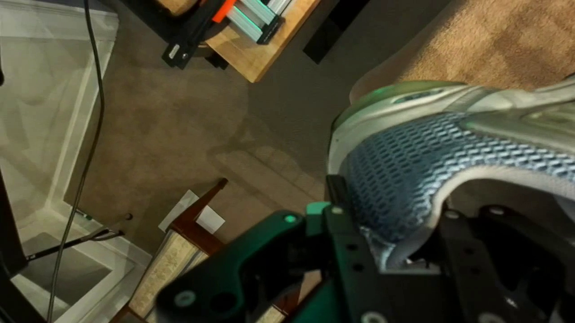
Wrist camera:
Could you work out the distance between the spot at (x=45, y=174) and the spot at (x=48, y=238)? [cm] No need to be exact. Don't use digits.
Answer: thirty centimetres
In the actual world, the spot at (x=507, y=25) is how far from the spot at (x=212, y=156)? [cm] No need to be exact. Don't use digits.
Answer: one hundred twenty centimetres
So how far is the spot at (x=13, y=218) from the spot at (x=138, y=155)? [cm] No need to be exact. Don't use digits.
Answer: one hundred nineteen centimetres
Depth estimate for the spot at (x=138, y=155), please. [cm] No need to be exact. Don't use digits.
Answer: one hundred fifty-one centimetres
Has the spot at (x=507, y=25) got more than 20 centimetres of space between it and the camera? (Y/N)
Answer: Y
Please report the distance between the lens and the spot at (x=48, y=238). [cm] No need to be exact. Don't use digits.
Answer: one hundred fifty-two centimetres
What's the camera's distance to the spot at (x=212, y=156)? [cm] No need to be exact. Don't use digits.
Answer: one hundred forty-three centimetres
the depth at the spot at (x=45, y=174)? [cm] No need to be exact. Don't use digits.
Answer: one hundred fifty centimetres
